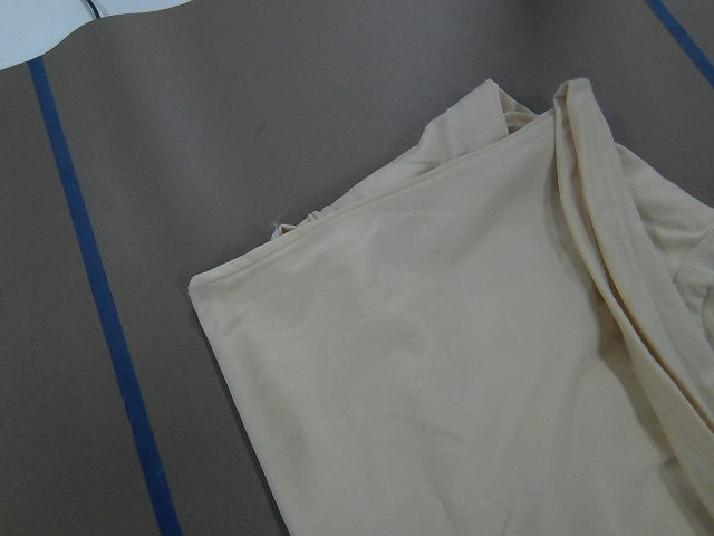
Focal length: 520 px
estimated 3D distance, the spot at pixel column 408, row 408 to the spot at pixel column 644, row 407: 12.0 cm.
the spot at pixel column 268, row 118 depth estimate: 31.5 cm.
sensor-to-spot at pixel column 408, row 408 distance: 26.3 cm.
measured depth of the spot at pixel column 568, row 123: 31.2 cm.
depth at the spot at pixel column 644, row 407: 26.3 cm.
